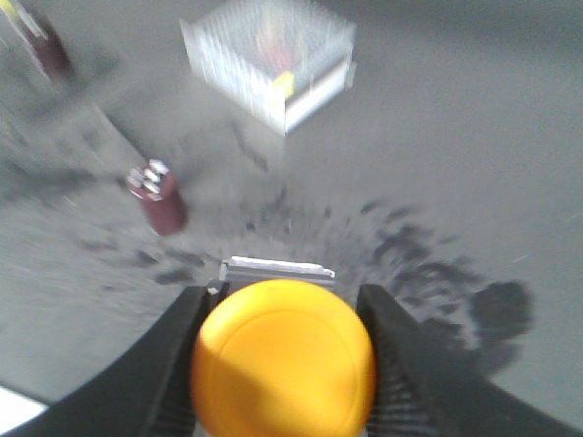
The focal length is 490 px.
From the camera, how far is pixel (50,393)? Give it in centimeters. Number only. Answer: 30.3
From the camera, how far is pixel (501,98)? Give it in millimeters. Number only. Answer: 450
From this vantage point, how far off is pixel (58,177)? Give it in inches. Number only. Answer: 15.7
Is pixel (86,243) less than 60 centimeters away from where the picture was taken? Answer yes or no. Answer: yes
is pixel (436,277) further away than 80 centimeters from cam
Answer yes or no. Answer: no
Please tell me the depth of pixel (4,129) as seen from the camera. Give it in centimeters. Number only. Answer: 42.8
